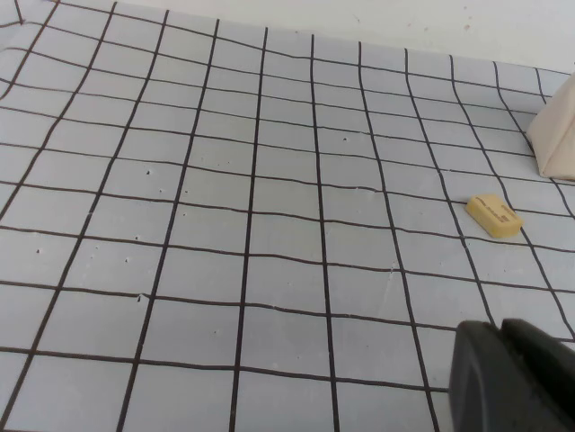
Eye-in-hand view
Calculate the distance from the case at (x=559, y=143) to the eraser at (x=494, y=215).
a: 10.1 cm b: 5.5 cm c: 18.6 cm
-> a
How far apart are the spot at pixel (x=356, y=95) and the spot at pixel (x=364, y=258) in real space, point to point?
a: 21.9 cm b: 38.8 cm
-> a
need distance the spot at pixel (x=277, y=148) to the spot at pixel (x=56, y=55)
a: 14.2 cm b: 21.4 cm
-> b
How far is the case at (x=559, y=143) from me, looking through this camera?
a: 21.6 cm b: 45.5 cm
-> b
